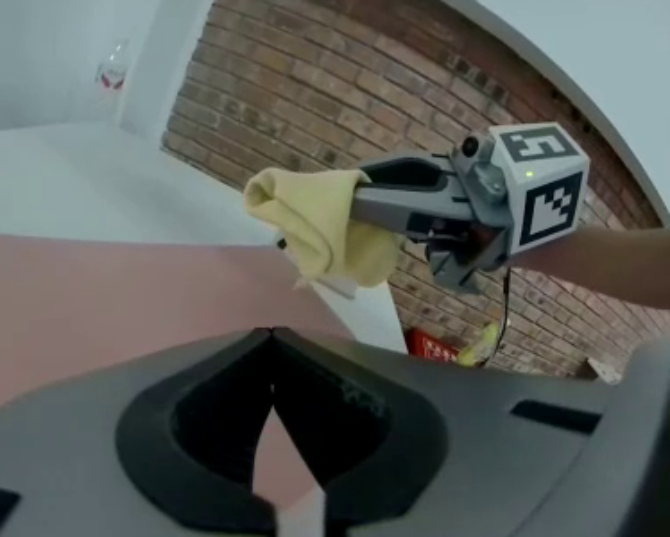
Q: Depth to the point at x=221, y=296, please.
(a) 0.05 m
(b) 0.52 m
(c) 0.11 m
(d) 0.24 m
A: d
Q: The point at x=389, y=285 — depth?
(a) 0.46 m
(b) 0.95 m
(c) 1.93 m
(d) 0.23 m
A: b
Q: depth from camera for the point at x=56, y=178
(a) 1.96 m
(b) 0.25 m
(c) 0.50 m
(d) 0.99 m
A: b
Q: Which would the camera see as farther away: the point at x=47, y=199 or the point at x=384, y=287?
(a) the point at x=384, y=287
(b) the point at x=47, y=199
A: a
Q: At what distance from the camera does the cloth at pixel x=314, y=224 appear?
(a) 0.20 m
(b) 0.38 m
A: a
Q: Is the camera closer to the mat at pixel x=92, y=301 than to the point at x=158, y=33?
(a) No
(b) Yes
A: b
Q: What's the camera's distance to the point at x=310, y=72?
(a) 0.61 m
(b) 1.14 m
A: a
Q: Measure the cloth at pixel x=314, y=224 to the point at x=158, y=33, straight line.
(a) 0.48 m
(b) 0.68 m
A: b
